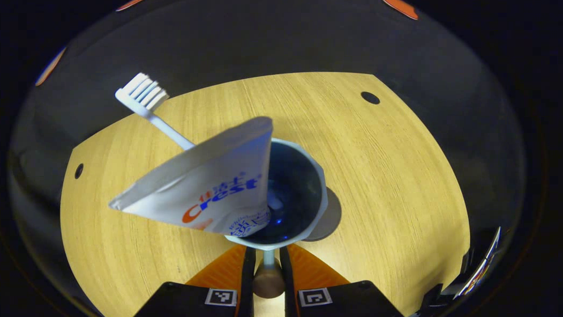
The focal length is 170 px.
Prompt: Could you check if the wooden desk at [395, 193] is closer to the camera than 0.2 m?
Response: nope

Prompt: What's the depth of the spot at [310, 248] in this frame?
Response: 0.213 m

Prompt: Report the depth value at the spot at [255, 83].
Response: 0.388 m

